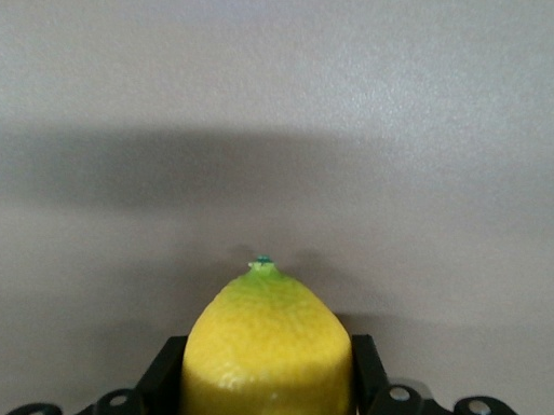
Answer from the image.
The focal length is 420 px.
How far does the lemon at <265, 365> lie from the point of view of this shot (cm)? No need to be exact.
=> Approx. 12 cm
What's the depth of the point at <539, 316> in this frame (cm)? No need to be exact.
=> Approx. 16 cm
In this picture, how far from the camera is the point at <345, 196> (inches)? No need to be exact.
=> Approx. 6 in
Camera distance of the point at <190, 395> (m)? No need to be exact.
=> Approx. 0.12 m
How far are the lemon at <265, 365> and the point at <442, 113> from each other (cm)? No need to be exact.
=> Approx. 11 cm
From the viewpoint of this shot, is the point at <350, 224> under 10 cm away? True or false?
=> False
